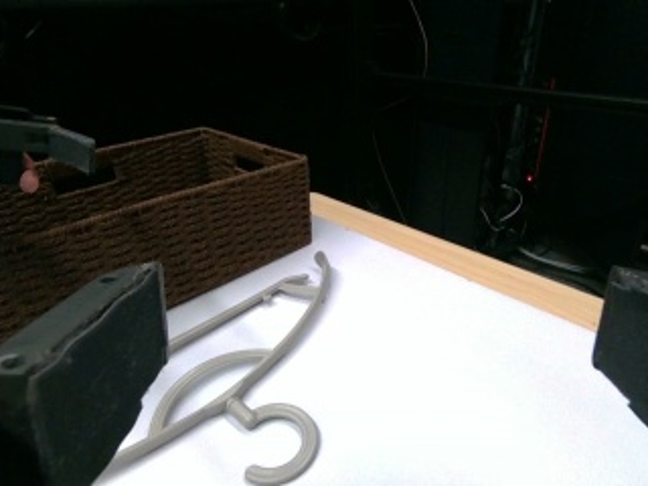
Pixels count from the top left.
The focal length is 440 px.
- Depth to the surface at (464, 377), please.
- 14.8 inches.
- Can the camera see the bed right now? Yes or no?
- No.
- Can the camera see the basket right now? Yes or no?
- Yes.
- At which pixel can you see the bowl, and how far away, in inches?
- Not in this picture.
